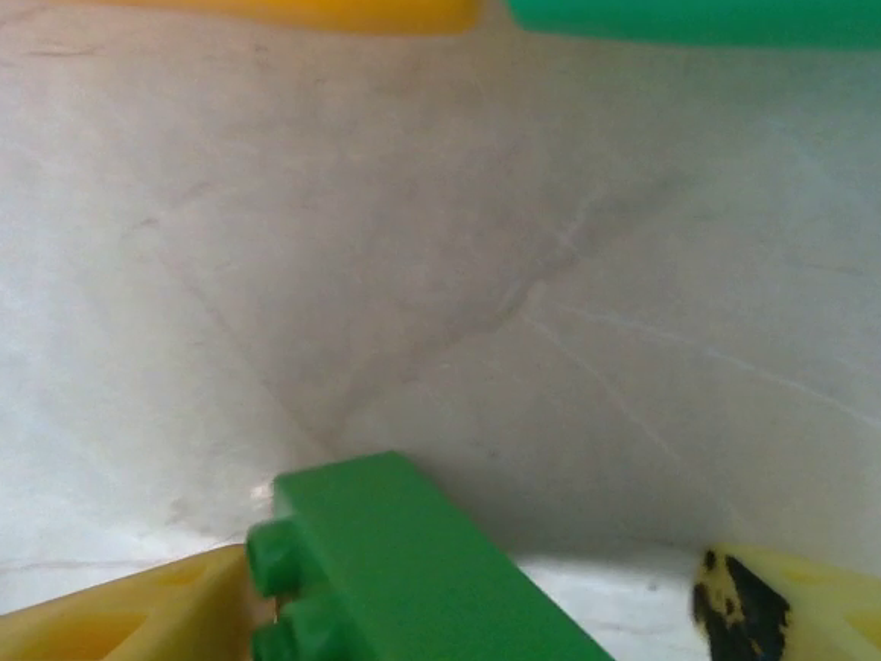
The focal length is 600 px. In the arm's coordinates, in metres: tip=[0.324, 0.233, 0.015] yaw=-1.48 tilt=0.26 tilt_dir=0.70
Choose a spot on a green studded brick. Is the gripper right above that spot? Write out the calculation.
Green studded brick: pixel (442, 591)
Where the gripper would land: (491, 567)
Offset right in the picture ≈ -0.002 m
Offset up in the picture ≈ 0.015 m, after correcting for the viewing angle (in raw pixels, the point is below the landing spot)
Picture right, in the arm's axes = (cos(yaw), sin(yaw)) = (cos(-1.48), sin(-1.48)) = (0.091, -0.996)
Picture up, in the arm's axes = (-sin(yaw), cos(yaw)) = (0.996, 0.091)
Move = offset right * picture right + offset up * picture up = -0.002 * (0.091, -0.996) + 0.015 * (0.996, 0.091) = (0.015, 0.003) m
Target = tip + move = (0.324, 0.233) + (0.015, 0.003) = (0.339, 0.236) m
Distance to move = sqrt(0.015^2 + 0.003^2) = 0.015 m
Lined up (within 0.02 m)? 0.015 < 0.02, so yes
